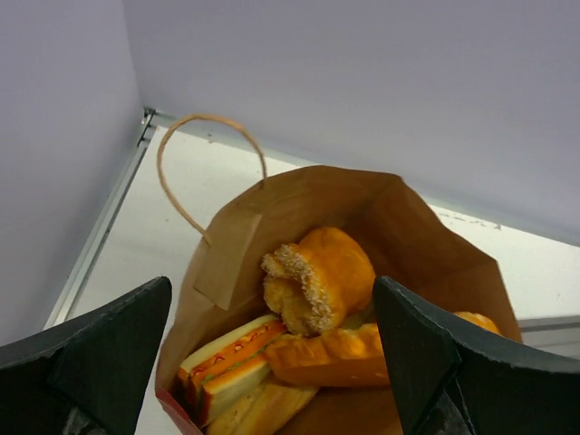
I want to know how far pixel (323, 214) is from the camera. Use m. 0.400 metres.
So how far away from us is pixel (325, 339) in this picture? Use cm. 33.0 centimetres.
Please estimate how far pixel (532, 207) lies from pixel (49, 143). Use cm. 76.6 centimetres.
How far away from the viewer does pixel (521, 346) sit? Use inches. 3.2 inches.
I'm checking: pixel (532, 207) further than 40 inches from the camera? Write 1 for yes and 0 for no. 0
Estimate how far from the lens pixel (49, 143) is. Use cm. 36.8 centimetres.
